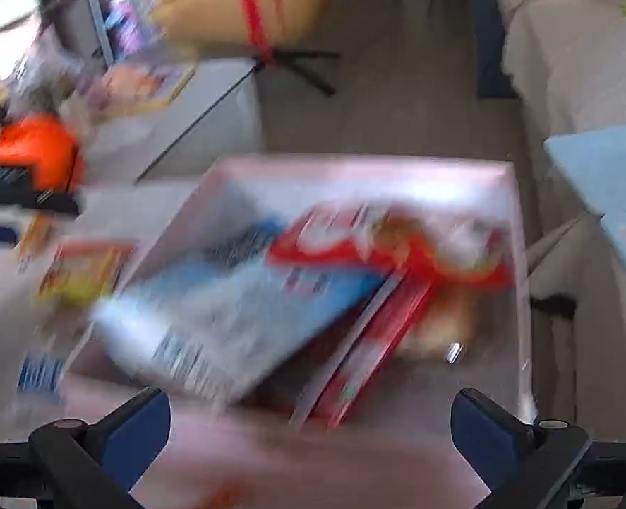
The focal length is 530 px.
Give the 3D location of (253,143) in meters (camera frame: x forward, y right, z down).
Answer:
(1.188, -0.136, -0.254)

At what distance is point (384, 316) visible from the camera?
0.830ft

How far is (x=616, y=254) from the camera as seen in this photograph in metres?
0.464

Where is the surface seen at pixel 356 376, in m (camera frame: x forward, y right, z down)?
(0.235, 0.020, 0.055)

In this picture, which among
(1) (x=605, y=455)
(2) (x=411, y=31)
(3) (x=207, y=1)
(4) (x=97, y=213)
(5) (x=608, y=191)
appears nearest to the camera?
(1) (x=605, y=455)

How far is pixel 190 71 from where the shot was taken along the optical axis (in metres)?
1.137

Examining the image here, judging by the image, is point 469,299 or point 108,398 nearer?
point 108,398

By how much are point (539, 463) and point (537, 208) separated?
4.091 ft

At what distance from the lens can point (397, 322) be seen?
9.74 inches

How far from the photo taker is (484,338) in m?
0.239

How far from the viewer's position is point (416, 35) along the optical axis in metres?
2.527

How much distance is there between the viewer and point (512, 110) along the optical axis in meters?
1.707

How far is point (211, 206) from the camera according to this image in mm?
337

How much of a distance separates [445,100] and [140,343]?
1.827 meters

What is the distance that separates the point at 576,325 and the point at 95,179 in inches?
28.30

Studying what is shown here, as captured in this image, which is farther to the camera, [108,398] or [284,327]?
[284,327]

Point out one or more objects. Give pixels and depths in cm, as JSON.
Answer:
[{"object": "pink box", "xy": [507, 189], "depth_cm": 28.6}, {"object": "red carton", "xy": [370, 246], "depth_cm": 26.9}, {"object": "blue-and-white packet", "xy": [225, 319], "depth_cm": 23.0}, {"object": "yellow-and-red packet", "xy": [82, 268], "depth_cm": 36.3}, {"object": "grey sofa", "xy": [582, 78], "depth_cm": 80.4}]

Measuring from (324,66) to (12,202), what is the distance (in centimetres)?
218.5
